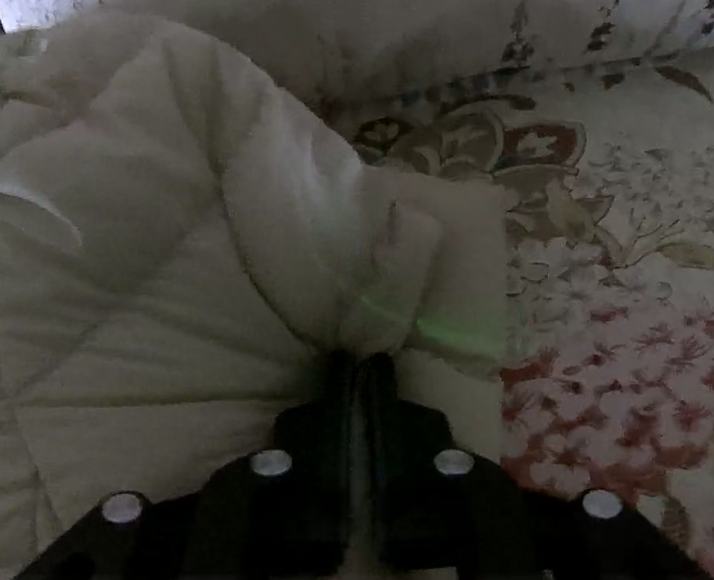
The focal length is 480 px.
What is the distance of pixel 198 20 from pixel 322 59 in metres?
0.05

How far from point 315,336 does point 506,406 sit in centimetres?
6.2

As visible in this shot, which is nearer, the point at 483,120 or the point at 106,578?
the point at 106,578

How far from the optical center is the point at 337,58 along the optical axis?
6.38 inches

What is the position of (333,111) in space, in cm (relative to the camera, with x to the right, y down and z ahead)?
(-1.1, -7.9, 20.4)

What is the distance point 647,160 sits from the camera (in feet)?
0.53

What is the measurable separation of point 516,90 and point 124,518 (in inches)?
8.43

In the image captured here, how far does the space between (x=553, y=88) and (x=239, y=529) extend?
0.686 ft

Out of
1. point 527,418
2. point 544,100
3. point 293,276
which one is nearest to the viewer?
point 293,276

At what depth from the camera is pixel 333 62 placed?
6.45 inches

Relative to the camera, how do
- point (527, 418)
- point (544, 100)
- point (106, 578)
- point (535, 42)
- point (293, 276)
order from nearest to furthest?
1. point (106, 578)
2. point (293, 276)
3. point (527, 418)
4. point (535, 42)
5. point (544, 100)

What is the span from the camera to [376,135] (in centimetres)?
20.8

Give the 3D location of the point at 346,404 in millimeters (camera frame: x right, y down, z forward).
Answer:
(-2, 25, 101)

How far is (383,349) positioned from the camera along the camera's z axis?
11.6cm

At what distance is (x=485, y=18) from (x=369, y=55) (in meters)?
0.04

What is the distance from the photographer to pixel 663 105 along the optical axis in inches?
6.77

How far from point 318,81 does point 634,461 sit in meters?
0.17

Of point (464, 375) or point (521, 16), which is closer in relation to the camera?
point (464, 375)

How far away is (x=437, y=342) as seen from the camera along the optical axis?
4.59 inches

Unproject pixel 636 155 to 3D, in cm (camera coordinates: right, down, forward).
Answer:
(11.3, -5.2, 16.4)

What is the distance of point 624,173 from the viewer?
0.16 meters

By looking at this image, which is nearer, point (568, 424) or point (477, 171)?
point (568, 424)

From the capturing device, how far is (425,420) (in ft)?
0.31
